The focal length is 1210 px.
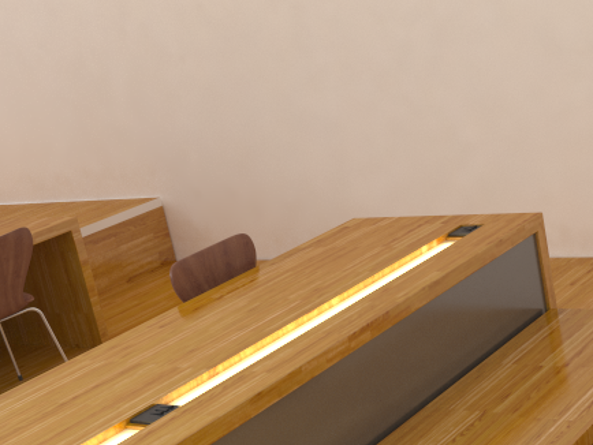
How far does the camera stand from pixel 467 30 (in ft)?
17.9

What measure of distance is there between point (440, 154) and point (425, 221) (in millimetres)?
1721

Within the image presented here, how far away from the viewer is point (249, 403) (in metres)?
2.74

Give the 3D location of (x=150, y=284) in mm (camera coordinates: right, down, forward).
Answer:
(-766, 334, 6580)

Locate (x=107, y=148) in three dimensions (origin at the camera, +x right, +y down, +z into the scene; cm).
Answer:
(-106, -42, 709)

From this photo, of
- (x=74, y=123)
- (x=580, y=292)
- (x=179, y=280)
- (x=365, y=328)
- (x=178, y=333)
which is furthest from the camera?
(x=74, y=123)

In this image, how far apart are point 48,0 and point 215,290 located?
12.3 ft

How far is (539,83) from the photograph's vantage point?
17.4 ft

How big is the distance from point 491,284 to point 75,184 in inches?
165

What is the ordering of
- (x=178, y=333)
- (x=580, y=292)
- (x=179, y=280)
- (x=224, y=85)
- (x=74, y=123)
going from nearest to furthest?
1. (x=178, y=333)
2. (x=179, y=280)
3. (x=580, y=292)
4. (x=224, y=85)
5. (x=74, y=123)

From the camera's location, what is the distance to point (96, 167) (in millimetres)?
7197

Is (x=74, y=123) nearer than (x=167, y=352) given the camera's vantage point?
No

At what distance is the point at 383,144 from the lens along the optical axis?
233 inches

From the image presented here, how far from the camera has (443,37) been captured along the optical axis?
5534 millimetres

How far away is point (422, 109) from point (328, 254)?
200 cm

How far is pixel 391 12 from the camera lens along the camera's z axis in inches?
223

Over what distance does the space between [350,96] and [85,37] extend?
1.76 meters

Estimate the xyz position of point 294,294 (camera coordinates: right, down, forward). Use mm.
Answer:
(-5, 207, 3510)

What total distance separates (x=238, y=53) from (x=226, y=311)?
303cm

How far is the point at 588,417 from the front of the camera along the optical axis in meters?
2.98

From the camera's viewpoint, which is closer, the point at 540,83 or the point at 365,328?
the point at 365,328

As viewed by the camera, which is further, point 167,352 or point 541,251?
point 541,251

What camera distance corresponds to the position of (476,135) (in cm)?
557
